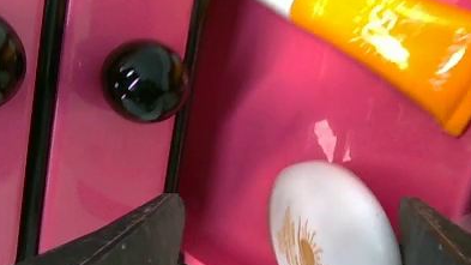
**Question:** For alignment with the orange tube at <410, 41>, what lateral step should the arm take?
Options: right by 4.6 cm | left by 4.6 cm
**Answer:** right by 4.6 cm

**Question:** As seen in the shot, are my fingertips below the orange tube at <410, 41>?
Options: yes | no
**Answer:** yes

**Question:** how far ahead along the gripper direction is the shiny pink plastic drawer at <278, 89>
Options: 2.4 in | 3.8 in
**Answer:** 3.8 in

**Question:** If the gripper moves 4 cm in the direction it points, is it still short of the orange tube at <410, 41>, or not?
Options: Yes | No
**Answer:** Yes

